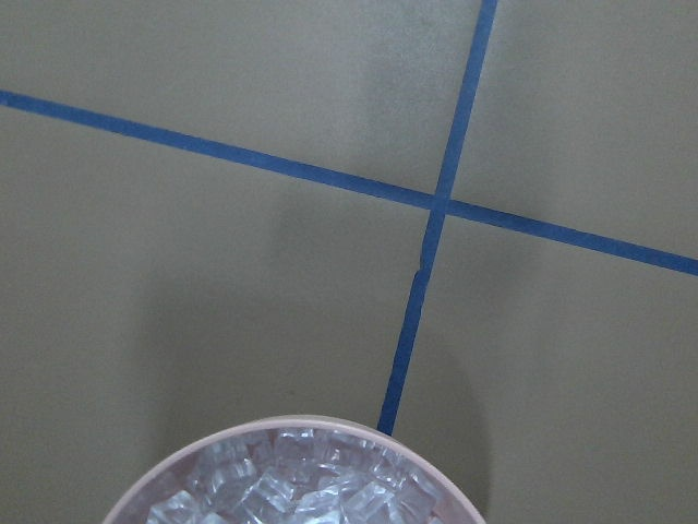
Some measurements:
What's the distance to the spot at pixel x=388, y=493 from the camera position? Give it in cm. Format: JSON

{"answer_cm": 25}

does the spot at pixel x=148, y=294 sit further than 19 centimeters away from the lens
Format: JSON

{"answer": true}

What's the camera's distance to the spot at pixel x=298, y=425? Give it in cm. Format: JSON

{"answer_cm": 22}

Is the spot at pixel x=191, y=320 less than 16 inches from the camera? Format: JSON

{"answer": true}

